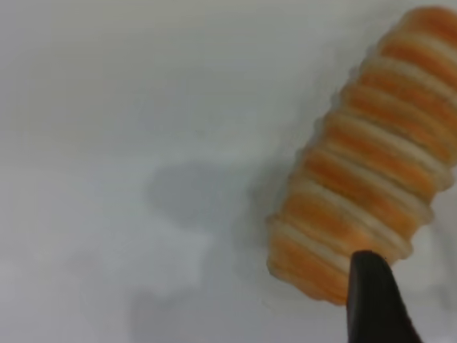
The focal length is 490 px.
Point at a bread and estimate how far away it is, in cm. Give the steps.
Pixel: (364, 185)
Edges: (324, 119), (442, 190)
Span in the image = sqrt((442 - 324)^2 + (190 - 119)^2) = 138 px
Actual span ≈ 6.1 cm
Depth = focal length * actual span / span in the image = 490 * 6.1 / 138 = 21.7 cm
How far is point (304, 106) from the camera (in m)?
0.252
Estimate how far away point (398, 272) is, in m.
0.243
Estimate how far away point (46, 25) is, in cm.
25.4
